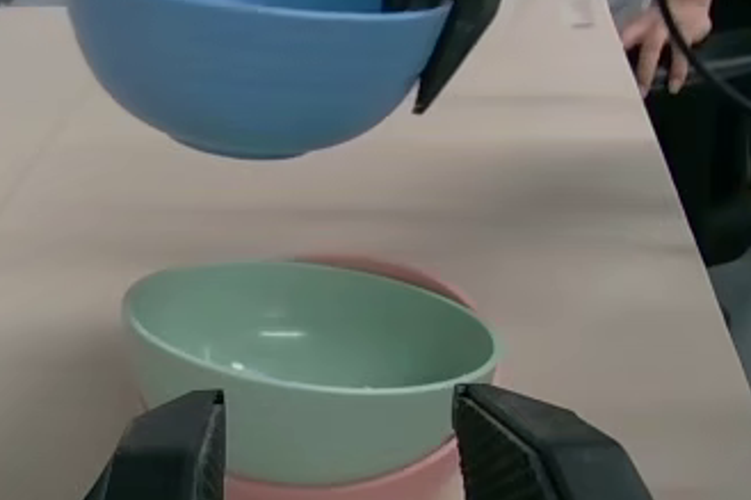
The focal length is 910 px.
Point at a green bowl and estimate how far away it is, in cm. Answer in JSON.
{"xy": [336, 364], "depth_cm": 34.9}
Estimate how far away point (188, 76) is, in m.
0.280
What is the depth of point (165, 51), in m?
0.275
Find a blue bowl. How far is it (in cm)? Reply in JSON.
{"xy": [254, 51], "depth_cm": 27.1}
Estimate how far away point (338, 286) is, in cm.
35.2
